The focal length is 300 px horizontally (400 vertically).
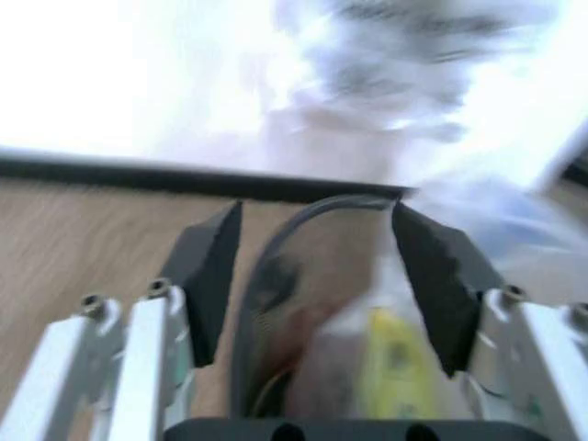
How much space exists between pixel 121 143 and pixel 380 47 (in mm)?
378

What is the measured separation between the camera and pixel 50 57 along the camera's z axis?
37.1 cm

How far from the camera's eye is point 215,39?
1.232 feet

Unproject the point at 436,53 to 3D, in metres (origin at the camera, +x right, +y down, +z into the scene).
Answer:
(0.179, -0.156, 0.369)

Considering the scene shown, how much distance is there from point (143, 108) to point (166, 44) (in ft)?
0.265

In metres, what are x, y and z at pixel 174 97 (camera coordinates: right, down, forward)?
(-0.163, -0.127, 0.410)

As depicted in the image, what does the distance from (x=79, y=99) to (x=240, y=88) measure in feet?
0.712

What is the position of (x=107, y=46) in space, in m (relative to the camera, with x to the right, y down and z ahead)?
(-0.230, -0.162, 0.367)

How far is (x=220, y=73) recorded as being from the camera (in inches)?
15.67

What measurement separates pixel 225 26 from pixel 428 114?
11.13 inches

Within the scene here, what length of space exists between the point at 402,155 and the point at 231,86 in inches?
10.27

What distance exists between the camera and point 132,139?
44.1cm

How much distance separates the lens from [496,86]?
15.74 inches

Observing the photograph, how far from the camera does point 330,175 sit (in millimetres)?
464

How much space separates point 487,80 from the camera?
0.393 m

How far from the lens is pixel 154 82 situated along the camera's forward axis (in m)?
0.395

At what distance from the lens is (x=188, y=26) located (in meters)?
0.364

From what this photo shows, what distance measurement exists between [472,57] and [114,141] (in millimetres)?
501
